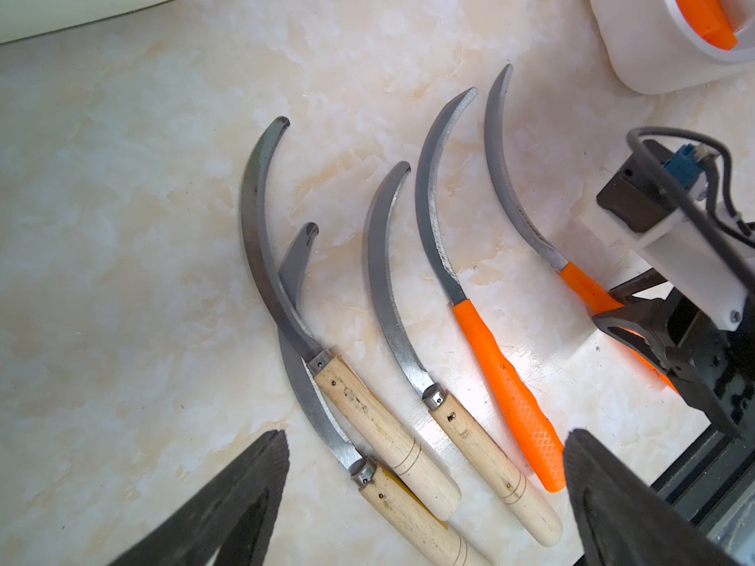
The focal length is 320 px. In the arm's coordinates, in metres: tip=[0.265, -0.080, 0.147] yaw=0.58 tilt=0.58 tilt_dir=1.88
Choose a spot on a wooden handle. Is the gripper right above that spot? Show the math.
Wooden handle: pixel (527, 503)
Going straight down, the gripper lands at: (389, 362)
Gap right in the image ≈ 0.096 m
Gap up in the image ≈ -0.090 m
Image right, in the arm's axes = (cos(yaw), sin(yaw)) = (cos(0.58), sin(0.58)) = (0.836, 0.548)
Image up, in the arm's axes = (-sin(yaw), cos(yaw)) = (-0.548, 0.836)
Move = gap right × image right + gap up × image up = 0.096 × (0.836, 0.548) + (-0.090) × (-0.548, 0.836) = (0.130, -0.023) m
Goal = tip + move = (0.265, -0.080) + (0.130, -0.023) = (0.395, -0.103) m
Length of the move = √(0.130² + (-0.023)²) = 0.132 m
Lined up (within 0.02 m)? 0.132 ≥ 0.02, so no
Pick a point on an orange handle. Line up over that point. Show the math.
Orange handle: pixel (530, 425)
Going straight down, the gripper lands at: (389, 362)
Gap right in the image ≈ 0.102 m
Gap up in the image ≈ -0.043 m
Image right, in the arm's axes = (cos(yaw), sin(yaw)) = (cos(0.58), sin(0.58)) = (0.836, 0.548)
Image up, in the arm's axes = (-sin(yaw), cos(yaw)) = (-0.548, 0.836)
Move = gap right × image right + gap up × image up = 0.102 × (0.836, 0.548) + (-0.043) × (-0.548, 0.836) = (0.109, 0.020) m
Goal = tip + move = (0.265, -0.080) + (0.109, 0.020) = (0.374, -0.060) m
Length of the move = √(0.109² + 0.020²) = 0.111 m
Lined up already (within 0.02 m)? 0.111 ≥ 0.02, so no
